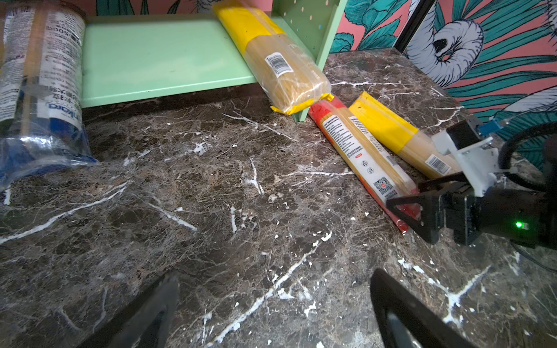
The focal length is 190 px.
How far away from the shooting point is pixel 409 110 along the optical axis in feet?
1.66

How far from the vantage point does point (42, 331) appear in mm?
210

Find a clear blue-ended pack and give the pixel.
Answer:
(36, 90)

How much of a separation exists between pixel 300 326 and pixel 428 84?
0.69 meters

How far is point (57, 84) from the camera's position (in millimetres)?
189

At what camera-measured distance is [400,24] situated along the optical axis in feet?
2.21

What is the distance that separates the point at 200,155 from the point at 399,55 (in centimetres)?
72.0

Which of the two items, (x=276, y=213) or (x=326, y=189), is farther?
(x=326, y=189)

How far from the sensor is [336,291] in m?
0.27

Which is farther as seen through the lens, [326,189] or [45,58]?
[326,189]

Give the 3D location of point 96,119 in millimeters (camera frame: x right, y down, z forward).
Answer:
(-328, -84, 364)

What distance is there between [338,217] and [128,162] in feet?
1.18

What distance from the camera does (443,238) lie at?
0.33m

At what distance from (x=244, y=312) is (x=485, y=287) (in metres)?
0.36

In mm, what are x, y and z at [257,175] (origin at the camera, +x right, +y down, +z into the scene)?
(-28, 12, 346)

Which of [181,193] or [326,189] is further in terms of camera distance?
[326,189]

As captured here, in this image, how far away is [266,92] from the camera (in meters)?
0.26

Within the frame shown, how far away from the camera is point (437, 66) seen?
0.65m
